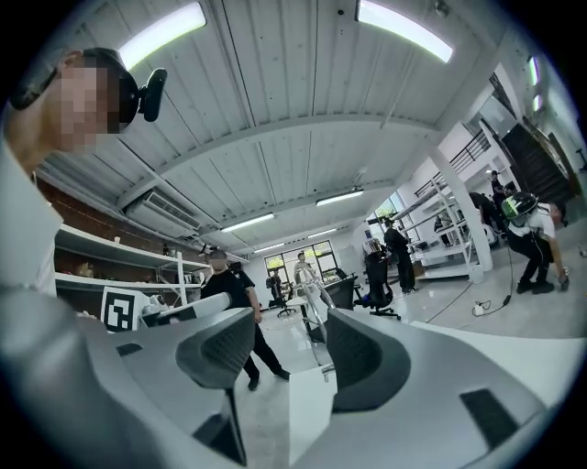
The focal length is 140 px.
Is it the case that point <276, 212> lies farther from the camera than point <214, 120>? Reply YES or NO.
YES
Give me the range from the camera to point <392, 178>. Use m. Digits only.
3.3
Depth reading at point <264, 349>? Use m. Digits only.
1.3
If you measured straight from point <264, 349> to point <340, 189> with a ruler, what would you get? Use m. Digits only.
3.7
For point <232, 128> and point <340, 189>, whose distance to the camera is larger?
point <340, 189>
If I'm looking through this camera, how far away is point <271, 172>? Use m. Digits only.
2.3
